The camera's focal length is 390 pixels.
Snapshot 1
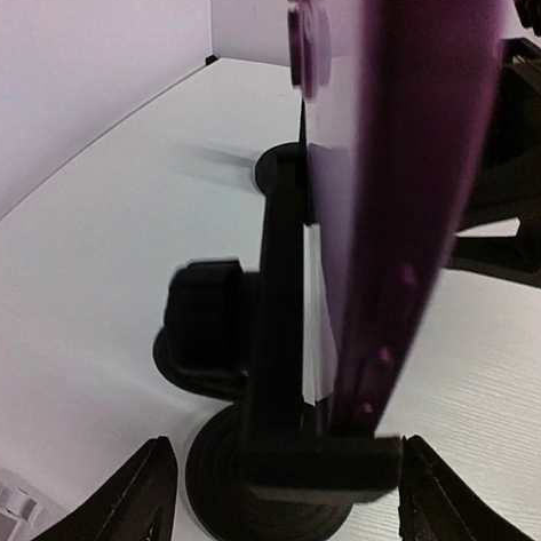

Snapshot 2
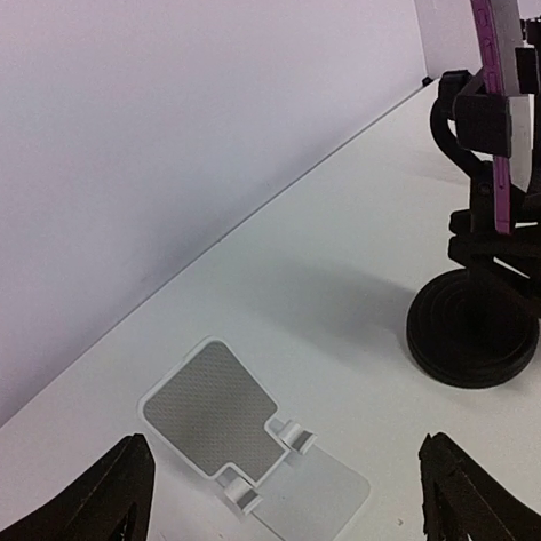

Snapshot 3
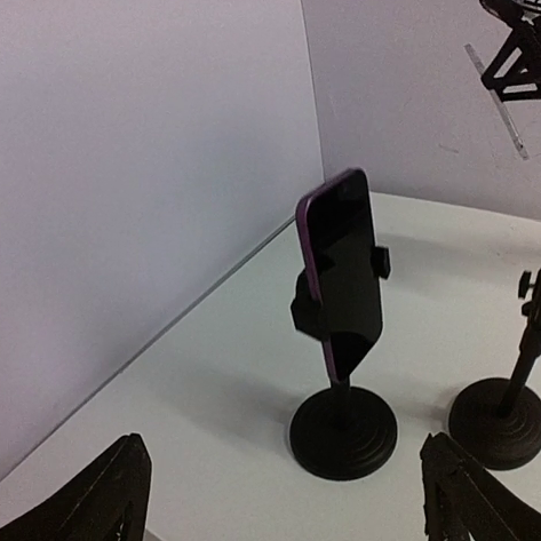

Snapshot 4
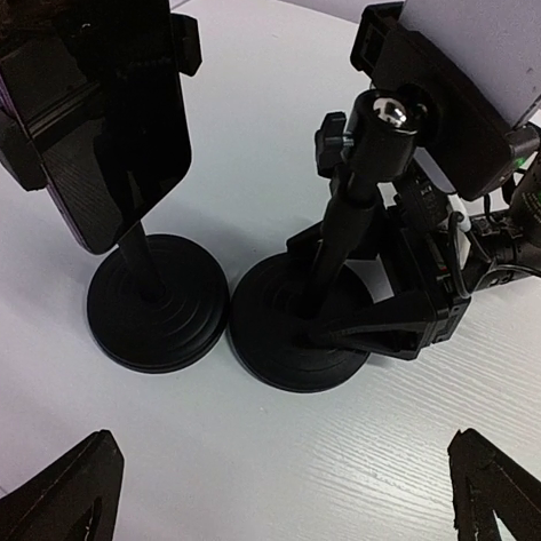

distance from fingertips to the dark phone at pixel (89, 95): 12.9cm
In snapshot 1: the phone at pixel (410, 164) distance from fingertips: 8.3cm
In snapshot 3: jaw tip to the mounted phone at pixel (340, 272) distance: 16.5cm
